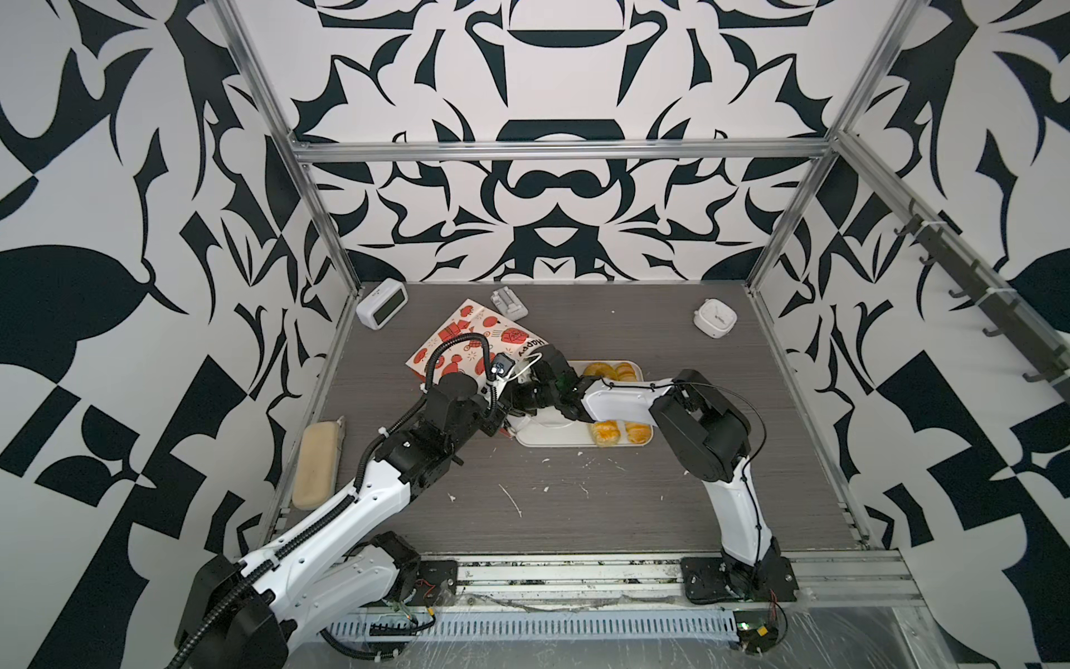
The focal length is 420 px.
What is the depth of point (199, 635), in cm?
36.6
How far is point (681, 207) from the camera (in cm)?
109.1
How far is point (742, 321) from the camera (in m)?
1.113
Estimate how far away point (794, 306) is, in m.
1.093
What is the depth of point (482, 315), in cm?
95.4
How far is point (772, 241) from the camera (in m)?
1.145
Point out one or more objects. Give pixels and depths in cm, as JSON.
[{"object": "aluminium base rail", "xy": [636, 582], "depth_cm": 76.3}, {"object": "small grey white device", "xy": [505, 299], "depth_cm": 116.9}, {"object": "white digital clock", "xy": [378, 309], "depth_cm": 107.9}, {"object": "beige foam pad", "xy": [317, 467], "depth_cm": 84.6}, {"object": "white round timer", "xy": [717, 319], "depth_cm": 110.9}]
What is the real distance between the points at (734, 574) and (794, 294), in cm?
73.5
